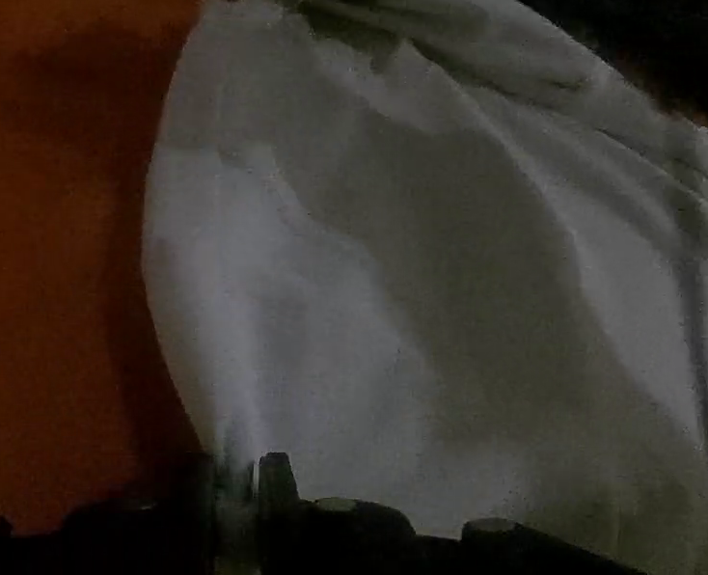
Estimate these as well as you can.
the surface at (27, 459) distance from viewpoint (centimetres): 15.8
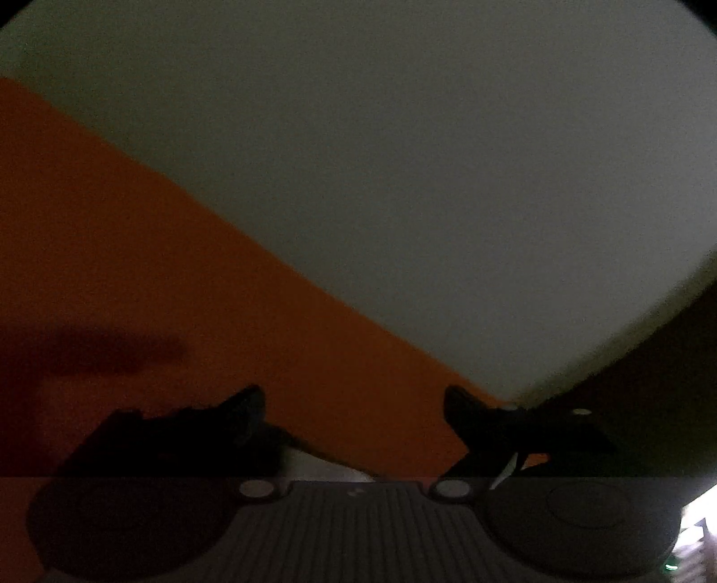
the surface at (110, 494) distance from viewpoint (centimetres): 4.9
